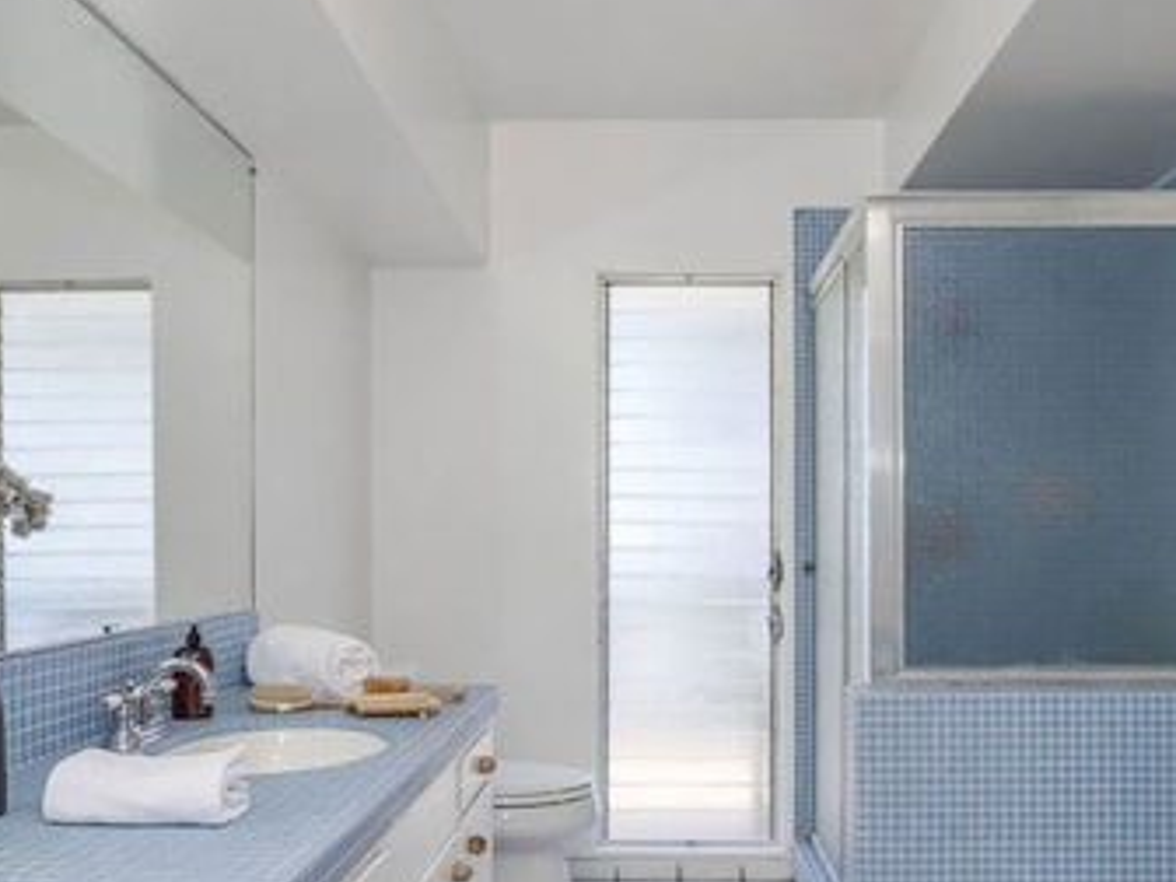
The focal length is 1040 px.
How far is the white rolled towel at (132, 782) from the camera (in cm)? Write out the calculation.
Opposite edges: (43, 786), (250, 786)
Physical size ≈ 25.5 cm
Size in the image = 250 − 43 = 207 px
Depth = focal length × physical size / size in the image = 1040 × 25.5 / 207 = 128.1 cm
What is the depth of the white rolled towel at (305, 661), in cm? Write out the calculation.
Opposite edges: (249, 642), (381, 672)
Physical size ≈ 29.8 cm
Size in the image = √((381 − 249)² + (672 − 642)²) = 135 px
Depth = focal length × physical size / size in the image = 1040 × 29.8 / 135 = 229.6 cm
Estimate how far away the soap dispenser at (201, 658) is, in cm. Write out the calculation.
Opposite edges: (194, 623), (192, 720)
Physical size ≈ 19.1 cm
Size in the image = √((194 − 192)² + (720 − 623)²) = 97 px
Depth = focal length × physical size / size in the image = 1040 × 19.1 / 97 = 204.8 cm
